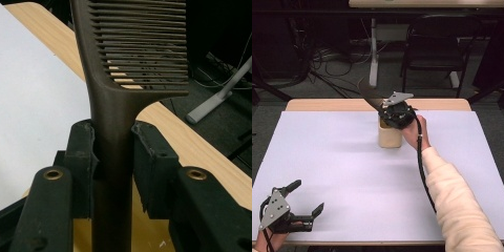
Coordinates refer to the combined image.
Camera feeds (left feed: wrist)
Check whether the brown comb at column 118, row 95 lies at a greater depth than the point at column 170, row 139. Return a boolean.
false
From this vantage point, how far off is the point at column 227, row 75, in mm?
1660 millimeters
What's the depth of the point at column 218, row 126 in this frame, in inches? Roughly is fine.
54 inches
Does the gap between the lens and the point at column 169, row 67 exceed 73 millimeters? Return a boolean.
true
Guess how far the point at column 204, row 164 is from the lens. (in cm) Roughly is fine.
32 centimeters
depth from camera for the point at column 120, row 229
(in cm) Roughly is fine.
9 centimeters
